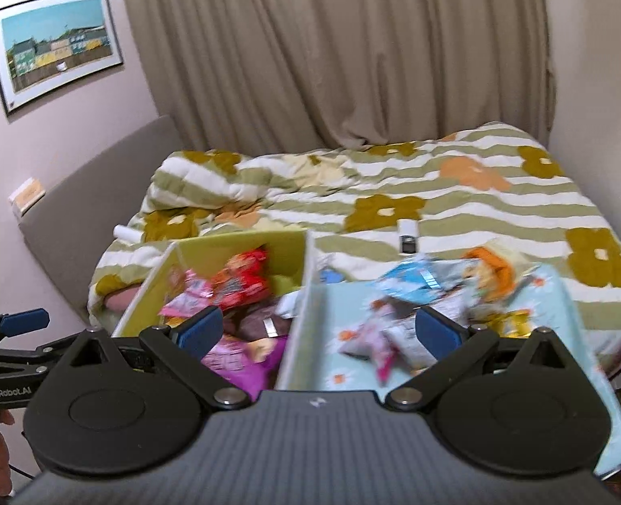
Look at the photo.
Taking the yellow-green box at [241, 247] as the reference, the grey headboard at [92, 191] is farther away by 529 mm.
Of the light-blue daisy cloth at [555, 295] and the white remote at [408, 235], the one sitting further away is the white remote.
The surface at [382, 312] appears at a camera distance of 398 mm.
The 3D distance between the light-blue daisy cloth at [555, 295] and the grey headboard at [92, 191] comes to 1516 mm.
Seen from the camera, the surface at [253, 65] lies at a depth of 1315 mm.
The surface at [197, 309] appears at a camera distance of 432 mm.
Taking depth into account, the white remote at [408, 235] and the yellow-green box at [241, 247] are 533 mm apart.
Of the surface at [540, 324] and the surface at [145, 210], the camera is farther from the surface at [145, 210].
